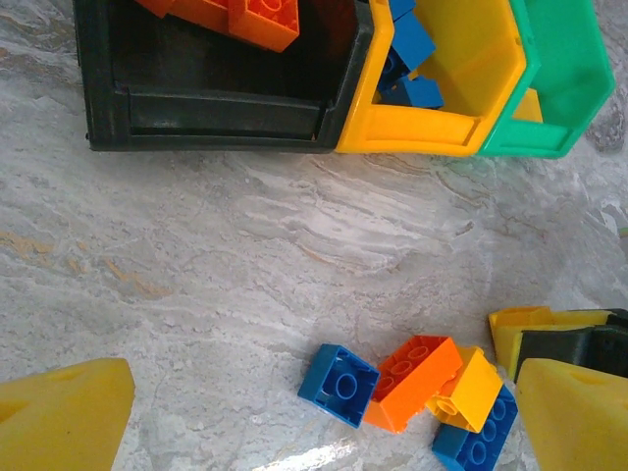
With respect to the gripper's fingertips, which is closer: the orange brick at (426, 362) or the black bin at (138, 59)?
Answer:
The orange brick.
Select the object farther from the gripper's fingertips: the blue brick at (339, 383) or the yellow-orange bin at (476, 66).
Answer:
The yellow-orange bin.
